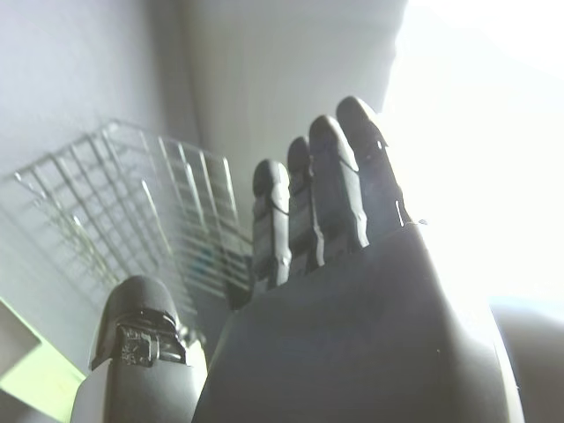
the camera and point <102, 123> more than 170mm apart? Yep.
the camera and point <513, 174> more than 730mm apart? Nope.
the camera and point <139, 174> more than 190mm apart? Yep.
